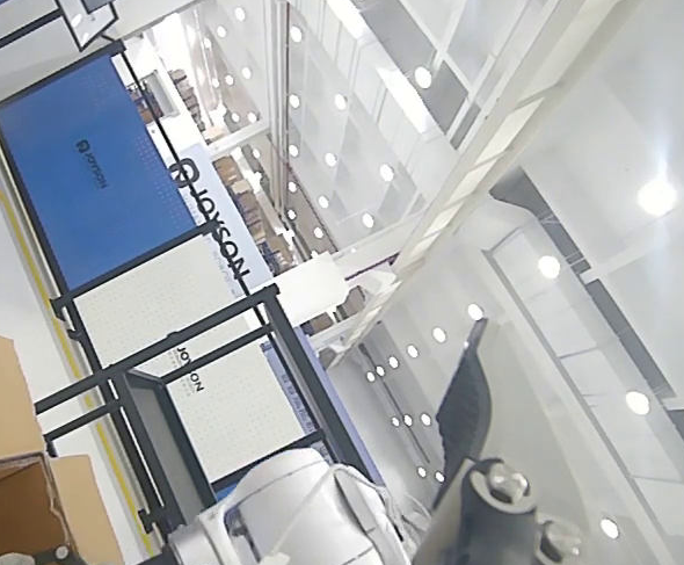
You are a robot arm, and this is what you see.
**Give the 3D distance separating pixel <133, 345> and pixel <50, 73>. A rough figure will do.**
approx. 2.0 m

**Give the 3D distance separating pixel <630, 534> and pixel <206, 346>. A rough figure will do.**
approx. 5.2 m

**Give the 3D distance separating pixel <408, 460> and pixel <369, 70>. A rough figure will do.**
approx. 3.9 m

